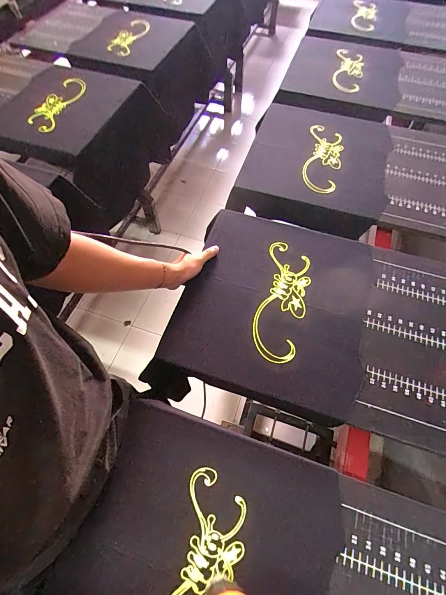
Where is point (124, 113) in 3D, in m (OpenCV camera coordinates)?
(-0.416, -0.775, 1.330)

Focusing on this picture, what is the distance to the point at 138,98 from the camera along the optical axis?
50.14 inches

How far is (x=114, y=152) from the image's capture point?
1500mm

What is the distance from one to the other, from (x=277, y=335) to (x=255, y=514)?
295mm

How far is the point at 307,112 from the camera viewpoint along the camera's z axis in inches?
39.37

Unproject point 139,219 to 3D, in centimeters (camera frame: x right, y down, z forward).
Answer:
(-50.2, -47.0, 188.9)

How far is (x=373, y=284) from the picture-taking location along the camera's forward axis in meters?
0.670

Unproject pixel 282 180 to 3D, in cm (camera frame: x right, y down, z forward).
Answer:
(17.1, -33.5, 89.9)

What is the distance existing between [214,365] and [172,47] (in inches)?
51.03

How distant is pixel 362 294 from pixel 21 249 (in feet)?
1.978

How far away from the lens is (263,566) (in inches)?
17.03

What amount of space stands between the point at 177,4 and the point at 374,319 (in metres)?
1.830

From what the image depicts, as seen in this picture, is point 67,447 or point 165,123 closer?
point 67,447

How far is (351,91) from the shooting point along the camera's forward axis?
1.103 meters

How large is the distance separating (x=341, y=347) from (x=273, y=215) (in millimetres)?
444

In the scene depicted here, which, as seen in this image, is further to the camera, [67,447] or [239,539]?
[239,539]

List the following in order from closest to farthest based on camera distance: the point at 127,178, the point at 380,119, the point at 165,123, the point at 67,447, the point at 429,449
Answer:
1. the point at 67,447
2. the point at 429,449
3. the point at 380,119
4. the point at 165,123
5. the point at 127,178

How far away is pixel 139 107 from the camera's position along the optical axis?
1303mm

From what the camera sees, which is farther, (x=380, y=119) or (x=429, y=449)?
(x=380, y=119)

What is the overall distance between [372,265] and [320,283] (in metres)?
0.134

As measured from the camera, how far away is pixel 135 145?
1.445m

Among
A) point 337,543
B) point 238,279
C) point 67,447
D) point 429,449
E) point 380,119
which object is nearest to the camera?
point 67,447

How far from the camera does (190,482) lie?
48.0 cm
